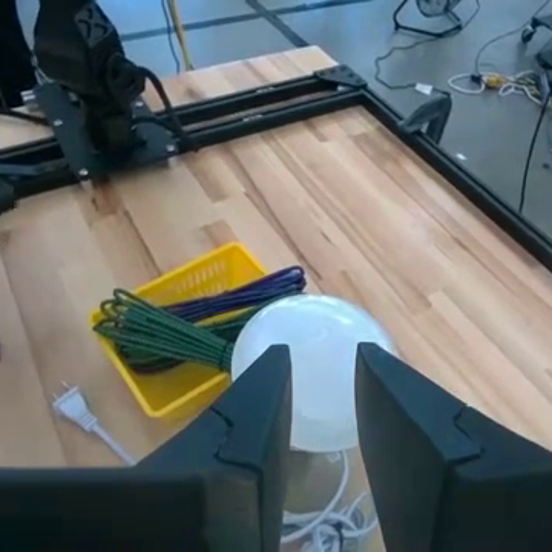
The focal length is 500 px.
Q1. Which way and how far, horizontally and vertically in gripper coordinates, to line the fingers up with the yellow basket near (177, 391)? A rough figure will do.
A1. 4 inches left / 7 inches down.

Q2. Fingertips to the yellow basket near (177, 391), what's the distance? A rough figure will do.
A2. 13 inches.

